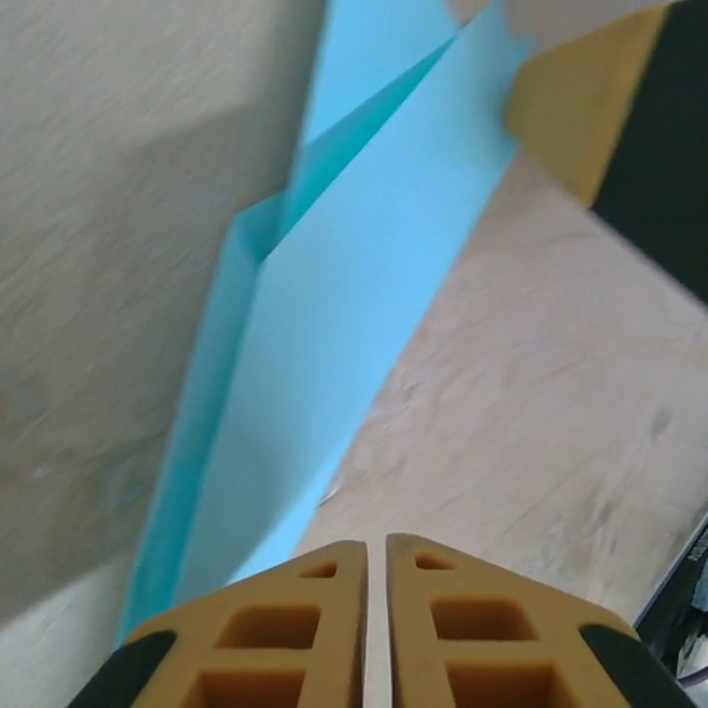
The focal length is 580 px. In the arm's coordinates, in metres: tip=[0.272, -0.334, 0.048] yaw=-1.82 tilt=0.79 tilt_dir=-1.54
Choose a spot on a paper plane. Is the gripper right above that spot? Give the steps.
Paper plane: pixel (344, 325)
Going straight down, the gripper lands at: (264, 492)
Offset right in the picture: about 0.020 m
Offset up in the picture: about 0.032 m
Picture right, in the arm's axes = (cos(yaw), sin(yaw)) = (cos(-1.82), sin(-1.82)) = (-0.247, -0.969)
Picture up, in the arm's axes = (-sin(yaw), cos(yaw)) = (0.969, -0.247)
Move = offset right * picture right + offset up * picture up = 0.020 * (-0.247, -0.969) + 0.032 * (0.969, -0.247) = (0.026, -0.027) m
Target = tip + move = (0.272, -0.334) + (0.026, -0.027) = (0.298, -0.361) m
Distance to move = sqrt(0.026^2 + (-0.027)^2) = 0.037 m
Lined up (within 0.02 m)? 0.037 >= 0.02, so no
